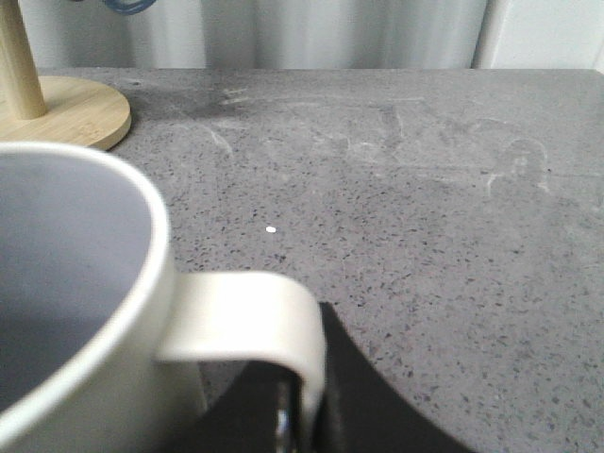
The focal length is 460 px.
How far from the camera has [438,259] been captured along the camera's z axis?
0.231 metres

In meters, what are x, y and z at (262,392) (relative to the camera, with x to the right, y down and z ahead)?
(-0.006, 0.029, 0.077)

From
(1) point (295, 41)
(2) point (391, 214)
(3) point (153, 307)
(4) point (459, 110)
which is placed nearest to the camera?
(3) point (153, 307)

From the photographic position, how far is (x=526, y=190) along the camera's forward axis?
288mm

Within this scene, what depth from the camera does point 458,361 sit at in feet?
0.598

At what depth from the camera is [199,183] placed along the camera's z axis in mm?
275

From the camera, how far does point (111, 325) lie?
64mm

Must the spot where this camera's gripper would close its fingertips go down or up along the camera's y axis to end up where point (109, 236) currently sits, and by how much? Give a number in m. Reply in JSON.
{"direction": "up", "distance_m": 0.027}

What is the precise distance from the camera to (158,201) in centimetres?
8.6

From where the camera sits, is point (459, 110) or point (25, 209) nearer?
point (25, 209)

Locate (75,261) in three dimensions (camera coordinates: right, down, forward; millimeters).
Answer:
(-54, 11, 113)

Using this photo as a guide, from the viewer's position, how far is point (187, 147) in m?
0.309

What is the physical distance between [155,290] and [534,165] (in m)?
0.306

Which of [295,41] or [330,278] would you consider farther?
[295,41]

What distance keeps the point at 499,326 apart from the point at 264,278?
0.479ft

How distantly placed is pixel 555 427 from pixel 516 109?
0.295 m

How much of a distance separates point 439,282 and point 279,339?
0.511ft

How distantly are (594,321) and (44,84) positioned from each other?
369 mm

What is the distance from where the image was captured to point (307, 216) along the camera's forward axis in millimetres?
255

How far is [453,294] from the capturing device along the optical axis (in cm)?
21.1

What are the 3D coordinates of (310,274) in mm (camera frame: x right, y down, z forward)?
(5, 27, 217)

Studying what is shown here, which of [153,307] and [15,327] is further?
[15,327]

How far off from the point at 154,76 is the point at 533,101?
0.331 m

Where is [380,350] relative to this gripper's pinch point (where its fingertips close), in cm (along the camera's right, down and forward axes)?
(2.9, 2.1, 6.8)

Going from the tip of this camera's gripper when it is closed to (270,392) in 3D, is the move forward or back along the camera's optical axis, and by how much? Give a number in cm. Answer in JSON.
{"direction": "back", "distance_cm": 4.0}

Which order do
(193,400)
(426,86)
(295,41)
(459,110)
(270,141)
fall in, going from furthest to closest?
(295,41), (426,86), (459,110), (270,141), (193,400)

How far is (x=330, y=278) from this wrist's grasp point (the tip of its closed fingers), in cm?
10.0
